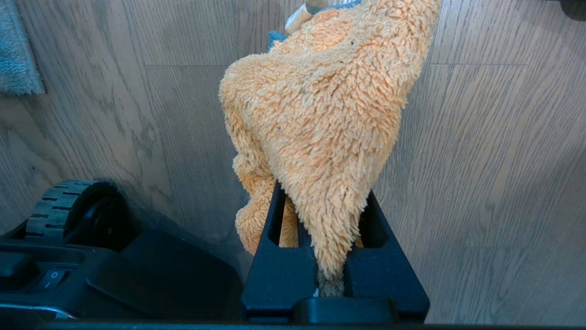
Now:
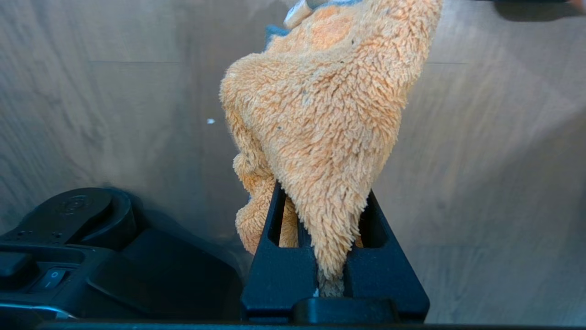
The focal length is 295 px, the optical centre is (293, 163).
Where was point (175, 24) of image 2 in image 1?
[235, 27]
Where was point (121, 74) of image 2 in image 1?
[176, 77]
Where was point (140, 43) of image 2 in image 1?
[198, 46]
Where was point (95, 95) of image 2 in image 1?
[148, 98]
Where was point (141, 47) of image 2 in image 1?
[199, 50]
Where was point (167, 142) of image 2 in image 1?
[218, 145]
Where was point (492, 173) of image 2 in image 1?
[545, 174]
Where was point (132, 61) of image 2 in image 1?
[189, 64]
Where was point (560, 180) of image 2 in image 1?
out of view
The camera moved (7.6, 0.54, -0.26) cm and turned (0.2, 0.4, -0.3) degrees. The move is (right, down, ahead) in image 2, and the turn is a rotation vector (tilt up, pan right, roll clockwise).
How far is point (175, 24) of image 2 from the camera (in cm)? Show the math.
Match in image 1: (235, 27)
Lens distortion: small
Without the rotation = (235, 27) rotated by (-0.2, -0.4, 0.3) degrees = (234, 28)
Disparity in x = 234 - 175 = 59 px
Pixels from centre = 234 - 293 = -59 px
Depth = (focal length * move right - pixels from centre * move ahead) / disparity = (295 * 7.6 - (-59) * (-0.26)) / 59 = (2242 - 15.34) / 59 = 2226.66 / 59 = 37.7 cm
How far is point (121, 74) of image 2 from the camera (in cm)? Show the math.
Match in image 1: (176, 77)
Lens distortion: small
Without the rotation = (176, 77) rotated by (-0.2, -0.4, 0.3) degrees = (174, 77)
Disparity in x = 174 - 121 = 53 px
Pixels from centre = 174 - 293 = -119 px
Depth = (focal length * move right - pixels from centre * move ahead) / disparity = (295 * 7.6 - (-119) * (-0.26)) / 53 = (2242 - 30.94) / 53 = 2211.06 / 53 = 41.7 cm
